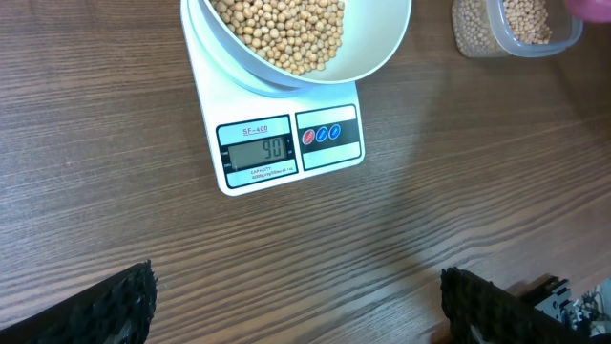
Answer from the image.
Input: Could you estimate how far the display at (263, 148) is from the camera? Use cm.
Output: 27.6 cm
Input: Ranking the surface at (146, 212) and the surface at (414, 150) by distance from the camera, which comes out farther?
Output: The surface at (414, 150)
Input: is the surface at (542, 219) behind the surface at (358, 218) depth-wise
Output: Yes
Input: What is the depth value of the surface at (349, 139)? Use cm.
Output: 31.3 cm
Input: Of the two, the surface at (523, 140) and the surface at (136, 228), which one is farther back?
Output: The surface at (523, 140)
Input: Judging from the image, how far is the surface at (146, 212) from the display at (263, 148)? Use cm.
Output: 11.0 cm
